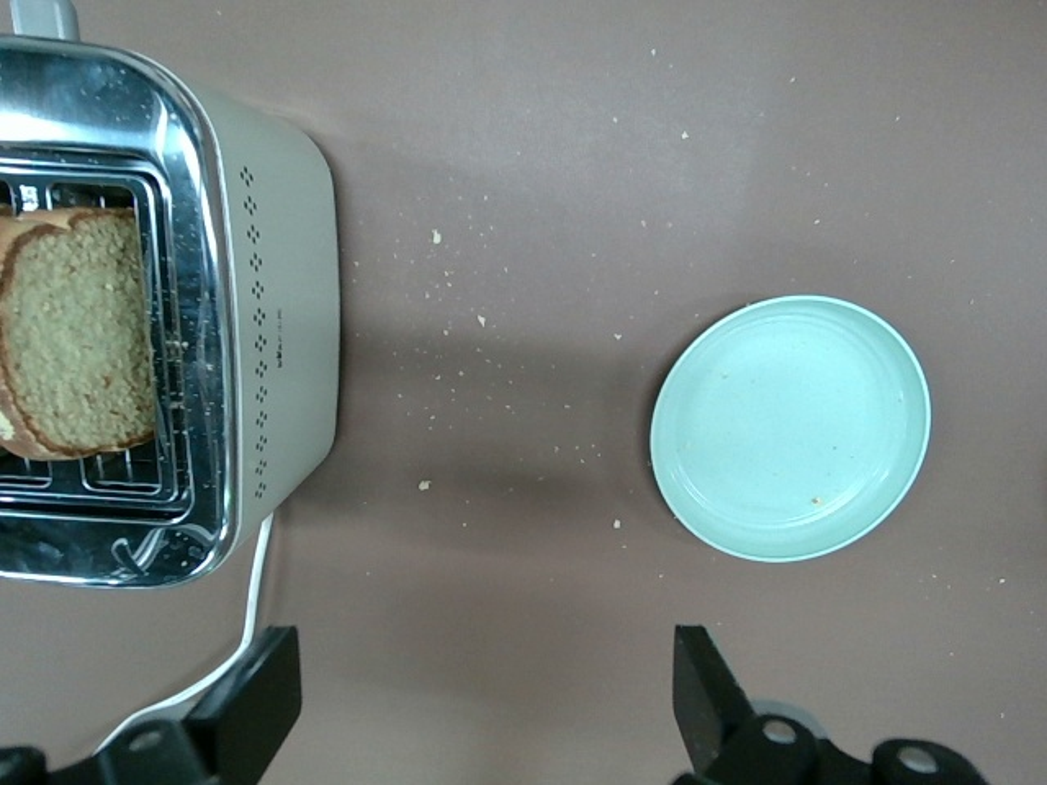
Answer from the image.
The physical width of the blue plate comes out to 19.7 cm.
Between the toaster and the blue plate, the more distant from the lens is the blue plate.
